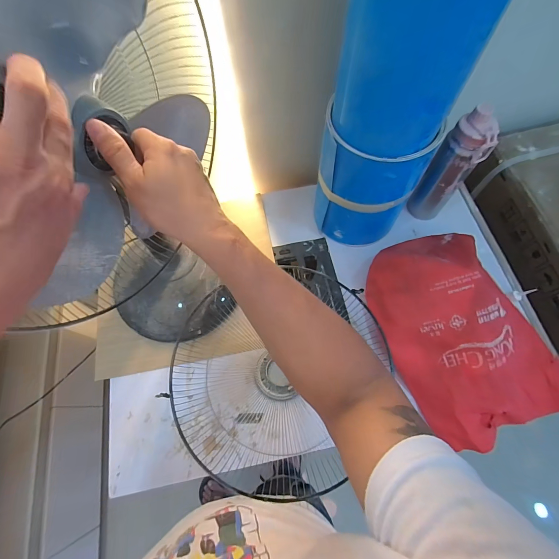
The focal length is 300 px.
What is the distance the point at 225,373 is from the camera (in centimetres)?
61.3

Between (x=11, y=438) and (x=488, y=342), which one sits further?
(x=11, y=438)

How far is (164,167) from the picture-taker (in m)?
0.28

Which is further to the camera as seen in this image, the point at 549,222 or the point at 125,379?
the point at 549,222

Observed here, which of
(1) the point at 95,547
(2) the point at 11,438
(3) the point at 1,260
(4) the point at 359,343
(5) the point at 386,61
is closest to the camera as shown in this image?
(3) the point at 1,260

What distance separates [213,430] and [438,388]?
42.4 centimetres

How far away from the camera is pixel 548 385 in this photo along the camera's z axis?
58.3 cm

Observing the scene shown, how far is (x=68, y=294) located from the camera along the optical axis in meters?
0.32

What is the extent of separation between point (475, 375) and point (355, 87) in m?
0.53

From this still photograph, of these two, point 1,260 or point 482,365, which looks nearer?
point 1,260

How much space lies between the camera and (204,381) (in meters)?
0.61

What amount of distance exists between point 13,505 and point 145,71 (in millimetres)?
1145

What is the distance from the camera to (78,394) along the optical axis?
3.766 feet

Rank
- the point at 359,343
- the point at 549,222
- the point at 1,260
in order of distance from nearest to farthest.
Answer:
the point at 1,260
the point at 359,343
the point at 549,222

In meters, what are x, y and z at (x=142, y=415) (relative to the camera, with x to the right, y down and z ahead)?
(-0.265, 0.264, 0.586)

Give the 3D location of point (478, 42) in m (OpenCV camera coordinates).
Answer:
(0.237, -0.283, 0.361)

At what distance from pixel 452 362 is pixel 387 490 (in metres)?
0.41

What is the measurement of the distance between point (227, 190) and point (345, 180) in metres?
0.33

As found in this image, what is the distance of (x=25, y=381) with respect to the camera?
0.96 m

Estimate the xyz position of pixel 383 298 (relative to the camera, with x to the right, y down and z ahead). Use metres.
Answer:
(0.205, 0.038, 0.599)

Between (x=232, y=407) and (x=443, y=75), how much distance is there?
0.62 metres

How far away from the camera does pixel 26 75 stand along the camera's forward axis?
186 millimetres

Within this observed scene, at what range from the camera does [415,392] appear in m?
0.58
